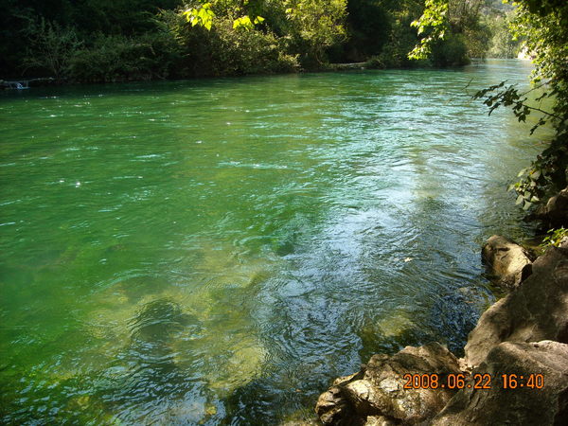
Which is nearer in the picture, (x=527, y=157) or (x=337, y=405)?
(x=337, y=405)

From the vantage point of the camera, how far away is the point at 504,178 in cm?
841

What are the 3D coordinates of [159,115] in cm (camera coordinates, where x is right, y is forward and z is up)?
(-440, 1507, 343)

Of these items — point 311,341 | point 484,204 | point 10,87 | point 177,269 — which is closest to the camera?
point 311,341

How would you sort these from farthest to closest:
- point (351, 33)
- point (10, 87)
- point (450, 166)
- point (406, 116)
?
1. point (351, 33)
2. point (10, 87)
3. point (406, 116)
4. point (450, 166)

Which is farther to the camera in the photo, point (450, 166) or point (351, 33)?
point (351, 33)

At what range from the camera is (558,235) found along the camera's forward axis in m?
4.75

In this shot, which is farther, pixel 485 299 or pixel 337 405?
pixel 485 299

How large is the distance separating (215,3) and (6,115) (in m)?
13.4

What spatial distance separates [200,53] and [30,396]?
30.8 meters

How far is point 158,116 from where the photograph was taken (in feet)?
48.9

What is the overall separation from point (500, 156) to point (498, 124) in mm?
4760

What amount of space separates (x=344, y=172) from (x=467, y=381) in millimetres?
6724

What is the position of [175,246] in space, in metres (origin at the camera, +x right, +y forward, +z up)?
(-1.43, 5.63, -0.44)

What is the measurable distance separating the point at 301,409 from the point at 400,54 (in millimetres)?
47402

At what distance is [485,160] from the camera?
9695 millimetres

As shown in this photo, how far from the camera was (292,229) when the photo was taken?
6207 millimetres

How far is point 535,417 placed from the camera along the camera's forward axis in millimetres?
1893

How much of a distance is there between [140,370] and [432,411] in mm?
2286

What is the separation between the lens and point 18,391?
3332 millimetres

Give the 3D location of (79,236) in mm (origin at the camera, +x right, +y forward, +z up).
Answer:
(-2851, 5953, -324)

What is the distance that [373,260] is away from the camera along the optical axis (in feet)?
17.4

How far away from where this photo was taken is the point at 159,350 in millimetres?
3752
